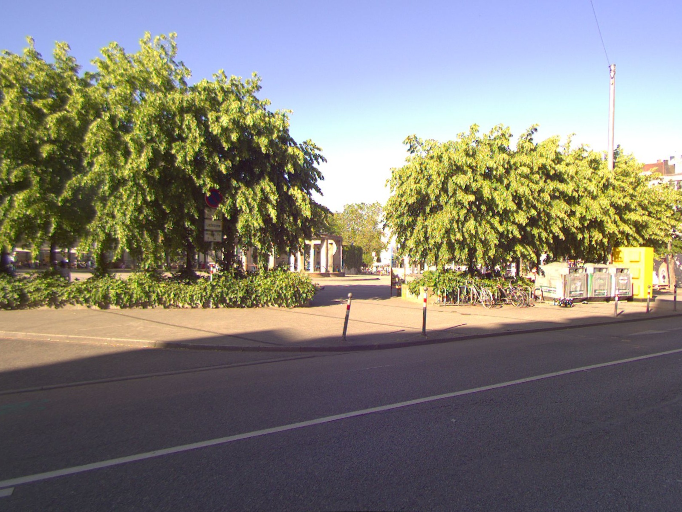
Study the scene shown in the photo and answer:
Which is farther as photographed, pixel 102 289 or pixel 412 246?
pixel 412 246

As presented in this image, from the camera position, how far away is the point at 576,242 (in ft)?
65.4

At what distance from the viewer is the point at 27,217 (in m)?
12.4

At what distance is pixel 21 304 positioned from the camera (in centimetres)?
1283

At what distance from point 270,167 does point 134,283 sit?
214 inches

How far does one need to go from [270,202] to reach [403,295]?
270 inches

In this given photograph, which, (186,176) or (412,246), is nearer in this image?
(186,176)

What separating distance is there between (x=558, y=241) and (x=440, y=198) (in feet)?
23.8

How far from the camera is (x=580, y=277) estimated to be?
54.9 feet

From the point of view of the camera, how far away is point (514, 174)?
54.0 feet

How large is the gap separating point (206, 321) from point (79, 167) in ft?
19.9

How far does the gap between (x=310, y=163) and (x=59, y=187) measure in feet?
24.5

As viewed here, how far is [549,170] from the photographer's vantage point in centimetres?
1700

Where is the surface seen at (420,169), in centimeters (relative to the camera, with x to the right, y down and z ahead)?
(310, -324, 1614)

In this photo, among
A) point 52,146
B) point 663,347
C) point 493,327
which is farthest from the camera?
point 52,146

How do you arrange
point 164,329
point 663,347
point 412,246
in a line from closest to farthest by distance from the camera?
point 663,347 < point 164,329 < point 412,246

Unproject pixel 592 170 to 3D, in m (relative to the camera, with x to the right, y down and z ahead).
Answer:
(11.70, -3.81, 18.86)

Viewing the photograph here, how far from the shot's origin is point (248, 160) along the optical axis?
13876 mm

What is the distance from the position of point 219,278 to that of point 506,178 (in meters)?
11.2

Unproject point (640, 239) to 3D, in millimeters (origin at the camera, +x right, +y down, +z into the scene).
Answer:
(15813, -862, 21243)

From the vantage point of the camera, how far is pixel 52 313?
36.8 ft

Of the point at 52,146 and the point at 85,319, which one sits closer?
the point at 85,319

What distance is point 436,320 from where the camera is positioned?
11127 mm
